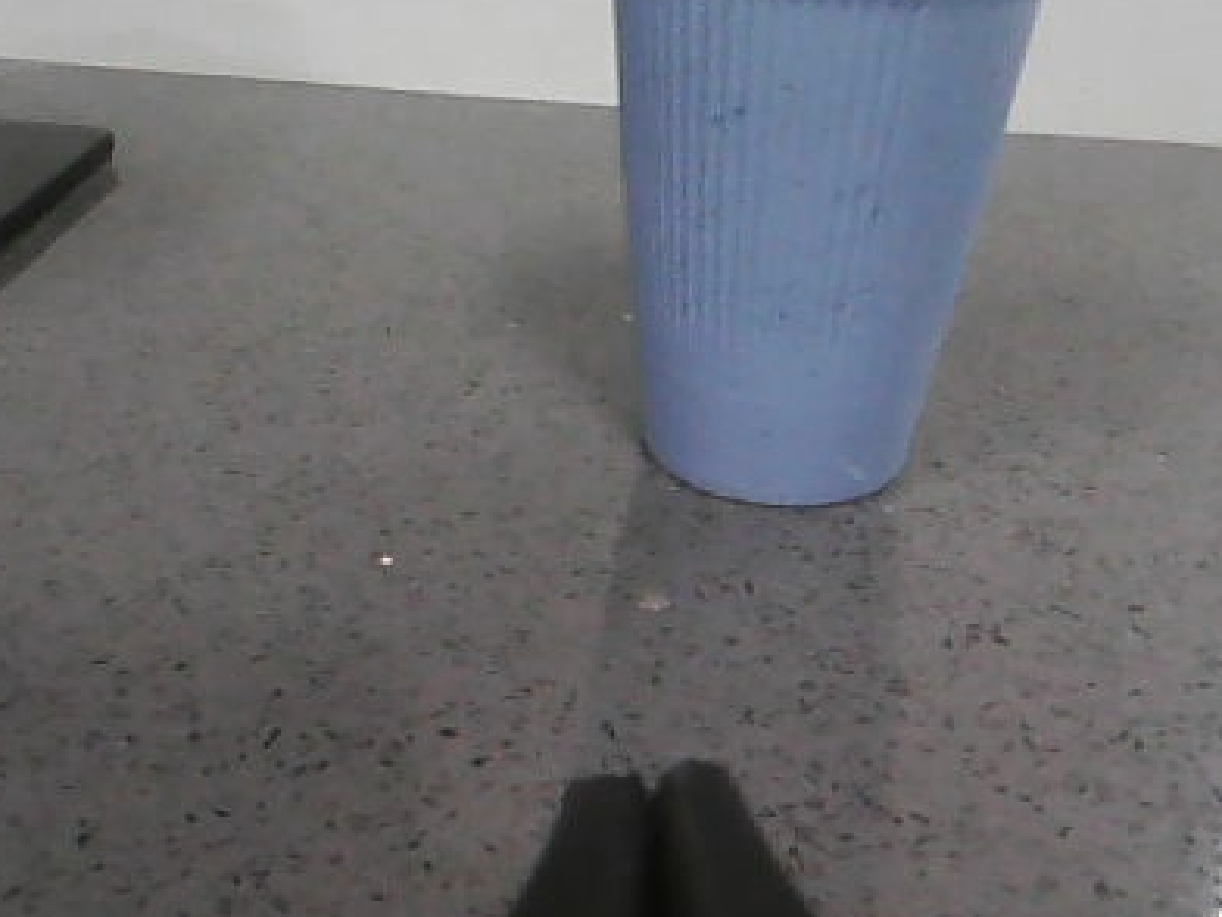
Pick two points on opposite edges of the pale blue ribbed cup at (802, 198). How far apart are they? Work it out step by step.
Actual span ≈ 6.6 cm
Edges: (628, 198), (986, 198)
Span in the image = 986 - 628 = 358 px
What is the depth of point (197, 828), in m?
0.216
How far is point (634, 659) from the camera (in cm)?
25.8
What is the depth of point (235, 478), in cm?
30.4
